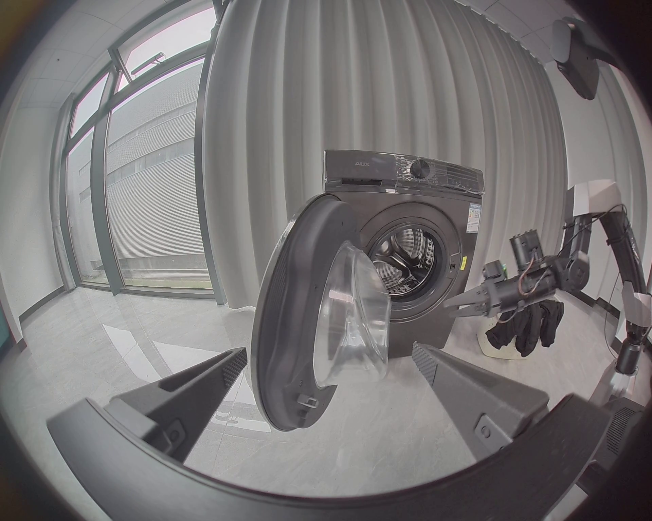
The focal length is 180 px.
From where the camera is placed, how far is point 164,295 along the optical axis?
1.253 metres

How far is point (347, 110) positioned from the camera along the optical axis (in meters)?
0.777

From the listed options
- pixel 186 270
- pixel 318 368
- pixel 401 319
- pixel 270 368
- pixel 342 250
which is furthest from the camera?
pixel 186 270

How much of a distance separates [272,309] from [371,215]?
0.457 meters

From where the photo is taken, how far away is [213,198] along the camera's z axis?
2.838 feet

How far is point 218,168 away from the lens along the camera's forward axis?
0.825 metres

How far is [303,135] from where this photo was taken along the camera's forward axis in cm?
82.2

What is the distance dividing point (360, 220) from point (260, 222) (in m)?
0.634

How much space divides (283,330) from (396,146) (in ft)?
3.490

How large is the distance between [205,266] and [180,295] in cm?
40.2

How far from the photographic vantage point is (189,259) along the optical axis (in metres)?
1.257

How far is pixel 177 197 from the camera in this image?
1.035 meters

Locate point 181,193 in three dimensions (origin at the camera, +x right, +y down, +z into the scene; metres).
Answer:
(-1.051, -0.492, 1.024)

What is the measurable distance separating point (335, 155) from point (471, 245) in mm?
596

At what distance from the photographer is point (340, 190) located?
50.1 cm

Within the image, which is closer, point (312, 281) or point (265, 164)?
point (312, 281)

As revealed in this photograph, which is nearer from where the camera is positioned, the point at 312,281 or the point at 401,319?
the point at 312,281

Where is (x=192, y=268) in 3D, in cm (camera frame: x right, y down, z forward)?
(-113.1, 6.8, 128.9)

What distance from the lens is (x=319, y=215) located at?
0.691 ft

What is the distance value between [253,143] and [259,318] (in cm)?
99.0

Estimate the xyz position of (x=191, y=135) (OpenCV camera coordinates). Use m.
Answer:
(-0.923, -0.864, 0.868)

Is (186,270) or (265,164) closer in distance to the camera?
(265,164)

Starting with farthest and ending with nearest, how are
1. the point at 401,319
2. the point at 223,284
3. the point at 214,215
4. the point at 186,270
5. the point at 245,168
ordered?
1. the point at 186,270
2. the point at 223,284
3. the point at 214,215
4. the point at 245,168
5. the point at 401,319
